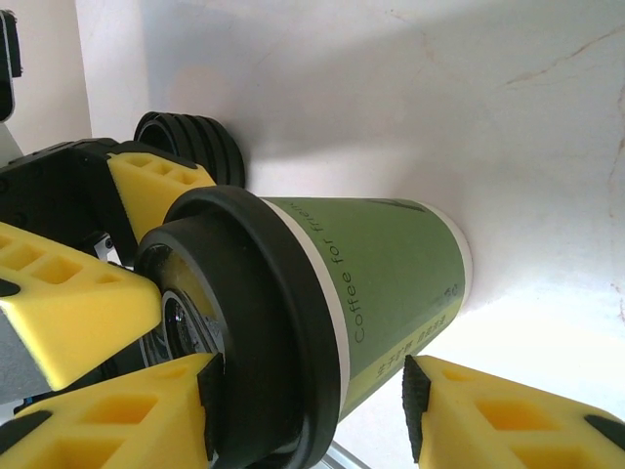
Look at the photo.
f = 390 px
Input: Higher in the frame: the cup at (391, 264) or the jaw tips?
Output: The cup at (391, 264).
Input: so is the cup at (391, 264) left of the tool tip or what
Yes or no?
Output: No.
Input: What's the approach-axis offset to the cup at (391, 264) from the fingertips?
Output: Approx. 3.2 cm.
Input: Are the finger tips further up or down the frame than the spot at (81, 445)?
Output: Up.
